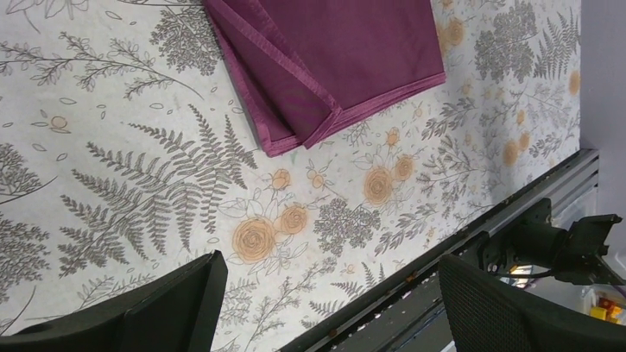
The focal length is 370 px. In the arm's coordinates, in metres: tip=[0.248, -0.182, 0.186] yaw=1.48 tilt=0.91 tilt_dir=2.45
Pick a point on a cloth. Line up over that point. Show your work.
Cloth: pixel (331, 58)
Going straight down, the gripper lands at: (198, 205)
Offset right in the image ~ 0.123 m
Offset up in the image ~ 0.125 m
Image right, in the arm's axes = (cos(yaw), sin(yaw)) = (cos(1.48), sin(1.48)) = (0.091, 0.996)
Image up, in the arm's axes = (-sin(yaw), cos(yaw)) = (-0.996, 0.091)
Move = offset right * image right + offset up * image up = 0.123 * (0.091, 0.996) + 0.125 * (-0.996, 0.091) = (-0.113, 0.134) m
New position = tip + move = (0.248, -0.182) + (-0.113, 0.134) = (0.135, -0.048) m
Distance to move = sqrt((-0.113)**2 + 0.134**2) = 0.175 m
Already lined up (within 0.02 m)? 0.175 >= 0.02, so no
